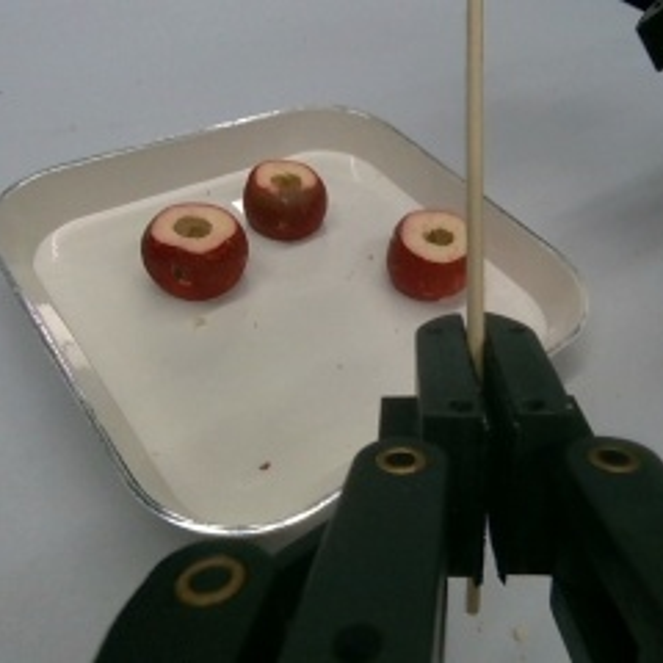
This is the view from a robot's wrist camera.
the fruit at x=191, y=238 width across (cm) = 3.0
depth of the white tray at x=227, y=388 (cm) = 17.0
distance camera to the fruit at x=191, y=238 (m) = 0.179
